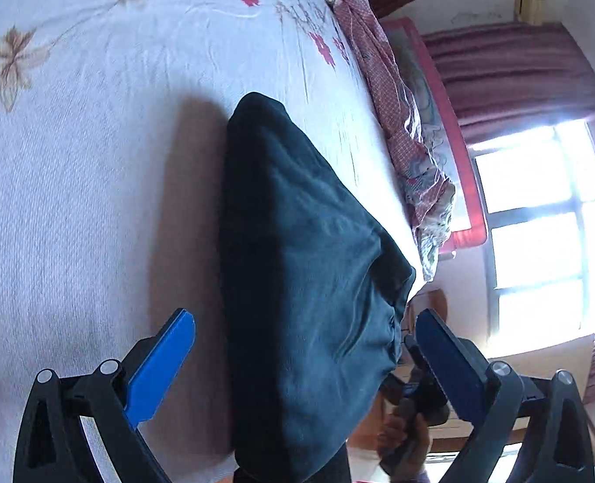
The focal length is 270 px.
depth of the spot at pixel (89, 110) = 9 centimetres
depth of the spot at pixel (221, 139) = 17 centimetres
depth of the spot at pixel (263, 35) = 25 centimetres
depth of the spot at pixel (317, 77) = 38 centimetres
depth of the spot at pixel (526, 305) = 147 centimetres
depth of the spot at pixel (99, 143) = 9 centimetres
